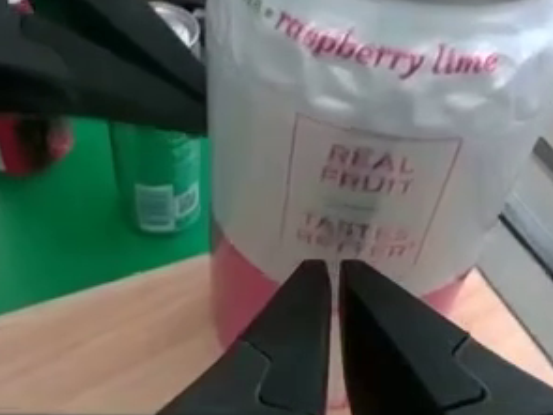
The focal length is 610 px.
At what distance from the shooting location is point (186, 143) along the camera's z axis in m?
0.34

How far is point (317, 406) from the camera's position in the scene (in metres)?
0.06

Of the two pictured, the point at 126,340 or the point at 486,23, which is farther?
the point at 126,340

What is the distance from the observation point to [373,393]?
82mm

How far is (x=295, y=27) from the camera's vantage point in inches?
3.88

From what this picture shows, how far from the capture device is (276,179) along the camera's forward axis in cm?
11.4

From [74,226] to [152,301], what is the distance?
20.7 centimetres

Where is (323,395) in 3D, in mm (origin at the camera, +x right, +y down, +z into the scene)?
(5, 20, 65)

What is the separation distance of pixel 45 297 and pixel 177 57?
0.24 metres

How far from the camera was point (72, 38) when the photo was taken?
0.15 m

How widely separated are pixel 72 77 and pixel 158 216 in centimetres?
22.6

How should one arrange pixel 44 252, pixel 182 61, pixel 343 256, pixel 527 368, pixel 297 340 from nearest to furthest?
pixel 297 340 < pixel 343 256 < pixel 182 61 < pixel 527 368 < pixel 44 252

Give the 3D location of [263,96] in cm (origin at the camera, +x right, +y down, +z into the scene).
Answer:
(-0.2, -1.9, 10.6)

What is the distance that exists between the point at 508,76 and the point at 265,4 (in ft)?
0.14

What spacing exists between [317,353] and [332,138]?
44mm

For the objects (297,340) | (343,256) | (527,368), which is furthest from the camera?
(527,368)

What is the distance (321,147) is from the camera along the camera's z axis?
0.11 meters

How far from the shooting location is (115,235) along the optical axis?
1.239 ft

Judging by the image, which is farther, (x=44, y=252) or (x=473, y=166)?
(x=44, y=252)

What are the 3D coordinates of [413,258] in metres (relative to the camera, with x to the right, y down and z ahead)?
(0.027, 0.010, 0.122)

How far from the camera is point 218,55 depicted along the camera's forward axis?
0.373ft

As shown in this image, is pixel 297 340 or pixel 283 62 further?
pixel 283 62
